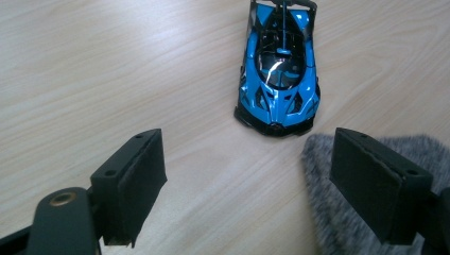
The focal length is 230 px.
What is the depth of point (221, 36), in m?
0.248
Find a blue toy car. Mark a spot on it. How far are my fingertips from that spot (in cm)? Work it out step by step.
Where the fingertips would meet: pixel (244, 142), depth ≈ 11.4 cm
Blue toy car: pixel (278, 100), depth ≈ 18.3 cm
Ahead = object depth - fingertip depth = 18.3 - 11.4 = 6.9 cm
Right of the fingertips ≈ 3.3 cm
Down from the fingertips ≈ -2.9 cm
Straight-line distance = sqrt(ahead^2 + right^2 + down^2) = sqrt(6.9^2 + 3.3^2 + (-2.9)^2) = 8.2 cm
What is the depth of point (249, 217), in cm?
16.0
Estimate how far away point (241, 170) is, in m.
0.177
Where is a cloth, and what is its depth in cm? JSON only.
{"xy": [346, 236], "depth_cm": 14.1}
